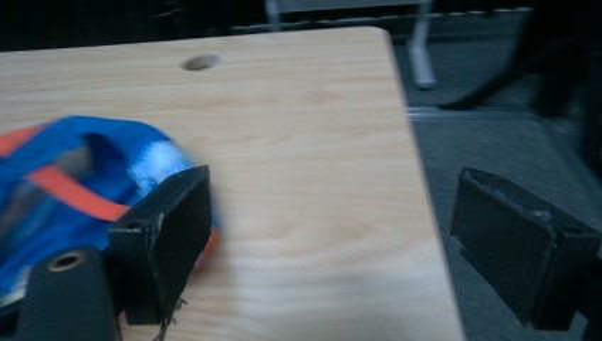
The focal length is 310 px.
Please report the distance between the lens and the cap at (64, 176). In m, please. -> That's 0.220 m.
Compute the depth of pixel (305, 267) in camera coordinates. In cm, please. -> 19.0 cm, roughly.
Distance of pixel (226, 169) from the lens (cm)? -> 26.1 cm from the camera.
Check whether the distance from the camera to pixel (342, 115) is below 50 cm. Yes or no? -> Yes.
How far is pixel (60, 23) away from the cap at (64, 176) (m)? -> Looks like 1.499 m.
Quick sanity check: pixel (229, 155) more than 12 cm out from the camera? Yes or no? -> Yes.
